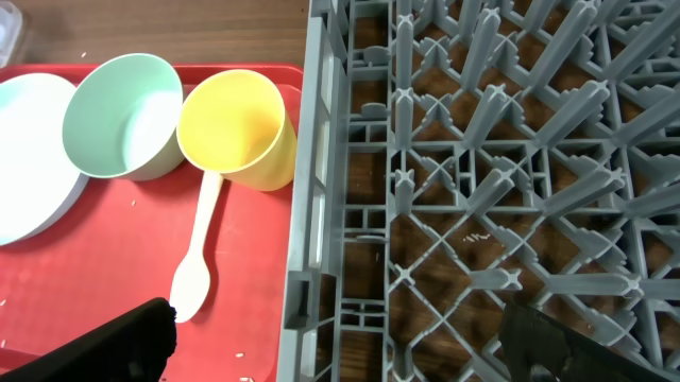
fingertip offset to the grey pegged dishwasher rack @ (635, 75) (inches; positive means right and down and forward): (9, -2, 8)
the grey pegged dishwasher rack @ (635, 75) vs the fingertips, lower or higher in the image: higher
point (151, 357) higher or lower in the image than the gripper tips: lower
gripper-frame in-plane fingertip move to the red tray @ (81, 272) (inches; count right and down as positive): (-9, 5)
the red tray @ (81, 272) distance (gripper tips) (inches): 13
